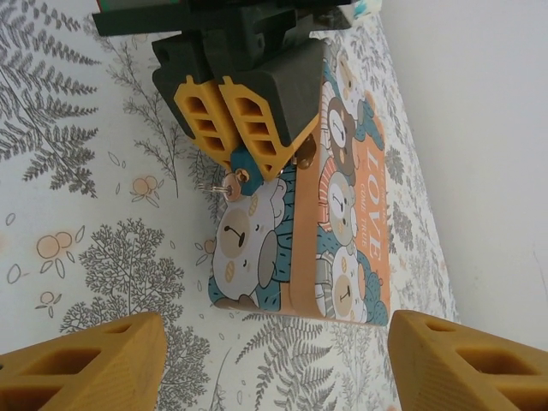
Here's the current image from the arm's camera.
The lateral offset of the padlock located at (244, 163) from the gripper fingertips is 0.015 metres left.
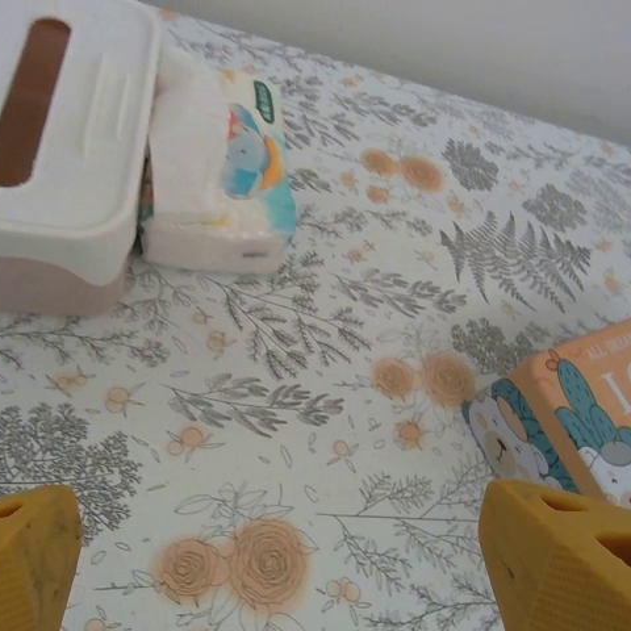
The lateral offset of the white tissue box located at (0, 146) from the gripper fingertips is 0.137 metres left.
